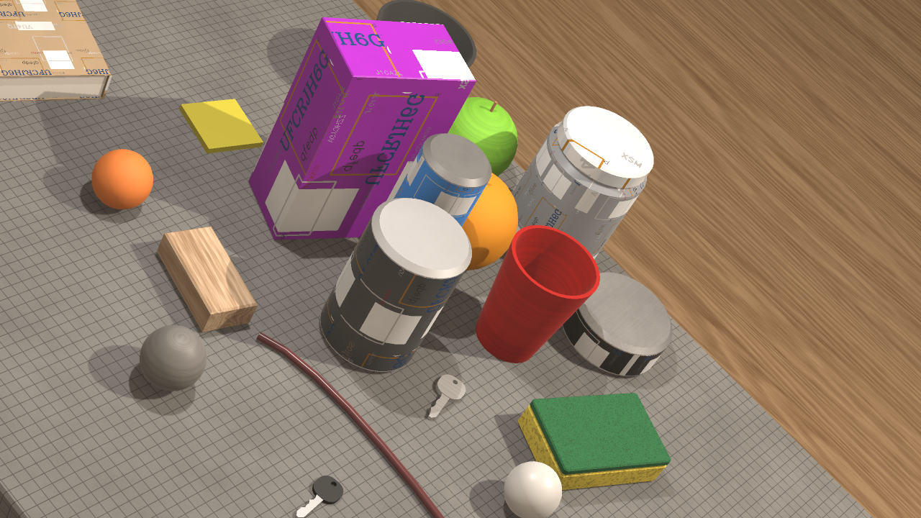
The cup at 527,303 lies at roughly 1075 millimeters from the camera.
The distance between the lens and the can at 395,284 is 998 millimeters.
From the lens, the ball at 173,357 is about 945 millimeters away.
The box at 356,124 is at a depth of 1045 millimeters.
